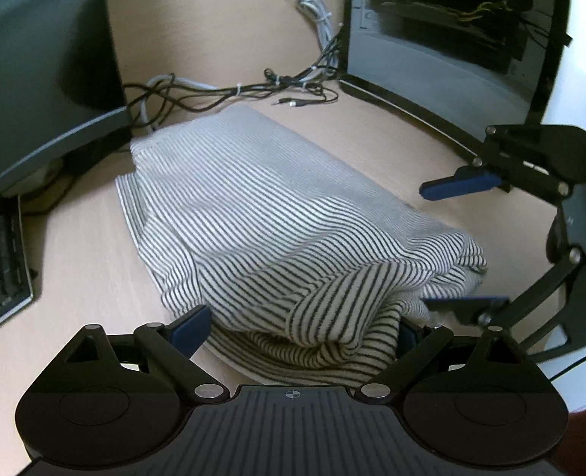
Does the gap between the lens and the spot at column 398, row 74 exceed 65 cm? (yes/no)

no

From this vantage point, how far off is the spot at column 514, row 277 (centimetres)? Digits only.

20.2

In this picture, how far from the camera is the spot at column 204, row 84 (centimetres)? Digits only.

37.2

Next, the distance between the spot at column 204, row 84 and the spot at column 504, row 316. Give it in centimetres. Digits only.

45.1

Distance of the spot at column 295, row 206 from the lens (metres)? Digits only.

0.203

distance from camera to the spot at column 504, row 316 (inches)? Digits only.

4.5

